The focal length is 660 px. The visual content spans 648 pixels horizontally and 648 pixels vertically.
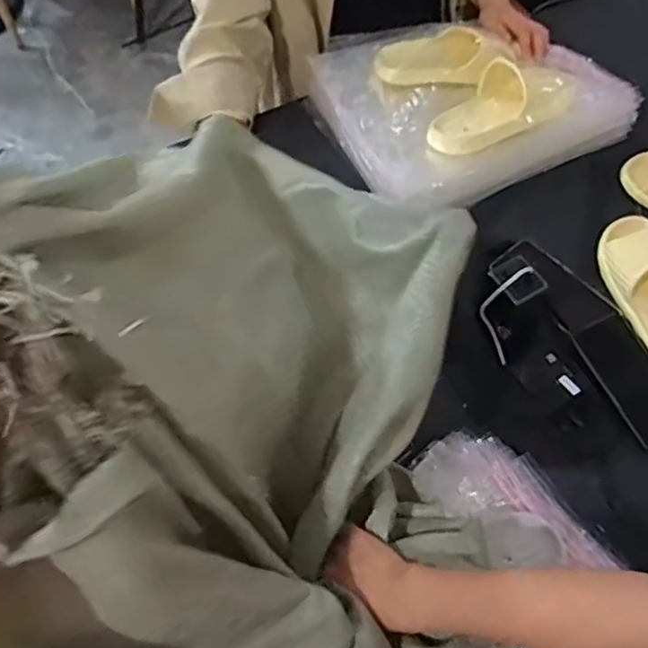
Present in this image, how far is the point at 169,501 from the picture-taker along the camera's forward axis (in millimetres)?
405

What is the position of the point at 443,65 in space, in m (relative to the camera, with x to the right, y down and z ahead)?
(0.179, -0.378, 0.973)

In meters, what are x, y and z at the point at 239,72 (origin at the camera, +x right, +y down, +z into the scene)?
(-0.119, -0.364, 0.987)

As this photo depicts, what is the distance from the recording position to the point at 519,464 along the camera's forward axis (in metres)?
0.709

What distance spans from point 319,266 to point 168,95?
0.499m

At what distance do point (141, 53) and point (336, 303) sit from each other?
2.120 m

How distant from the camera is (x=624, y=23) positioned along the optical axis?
1306mm

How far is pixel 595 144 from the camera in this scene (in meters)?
0.964

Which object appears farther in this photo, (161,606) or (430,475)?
(430,475)

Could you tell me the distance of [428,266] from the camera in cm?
53.2

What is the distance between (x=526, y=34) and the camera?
1035 millimetres

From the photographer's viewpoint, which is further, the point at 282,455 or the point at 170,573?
the point at 282,455

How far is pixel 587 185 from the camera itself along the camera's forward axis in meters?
0.900

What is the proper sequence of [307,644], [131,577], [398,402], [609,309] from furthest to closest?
[609,309], [398,402], [307,644], [131,577]

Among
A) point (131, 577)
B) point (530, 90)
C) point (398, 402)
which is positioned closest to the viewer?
point (131, 577)

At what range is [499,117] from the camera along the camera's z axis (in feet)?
3.042

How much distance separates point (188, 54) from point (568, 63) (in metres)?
0.578

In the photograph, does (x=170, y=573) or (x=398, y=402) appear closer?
(x=170, y=573)

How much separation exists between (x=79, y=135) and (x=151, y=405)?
2.156 metres

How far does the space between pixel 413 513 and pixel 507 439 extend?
199 millimetres

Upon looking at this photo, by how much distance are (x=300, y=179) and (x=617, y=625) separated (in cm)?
43.6

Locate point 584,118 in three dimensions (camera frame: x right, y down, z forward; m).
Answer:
(0.383, -0.299, 0.950)

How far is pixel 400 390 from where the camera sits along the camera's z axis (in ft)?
1.704
